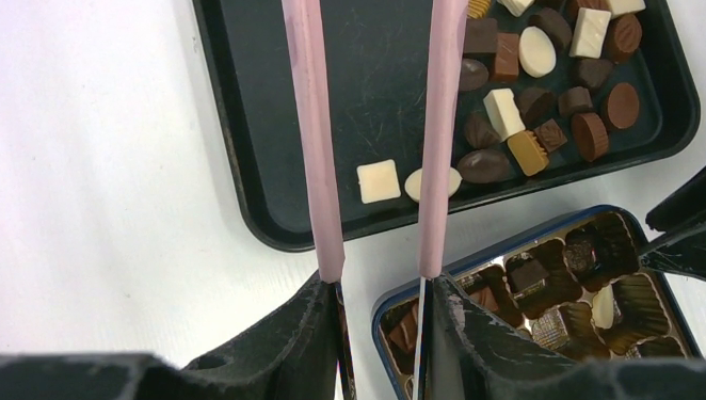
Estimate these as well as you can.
Could you estimate how far the surface at [42, 63] is from the camera? Give it in metres.
Answer: 0.366
Could you estimate how far the surface at [369, 296] is from the camera? Give it in metres.
Answer: 0.333
Could you estimate how far the surface at [78, 25] is from the camera? Give it in metres.
Answer: 0.369
Could you estimate how far the surface at [263, 189] is from the camera? Give it in metres.
Answer: 0.346
Could you estimate how far the surface at [653, 280] is from the camera? Give it in metres.
Answer: 0.276
Could you estimate how far the surface at [625, 25] is from the camera? Give it in metres.
Answer: 0.340
Tell me how far it is between the surface at [369, 296] and the surface at [9, 141]. Give it in metres.
Answer: 0.289
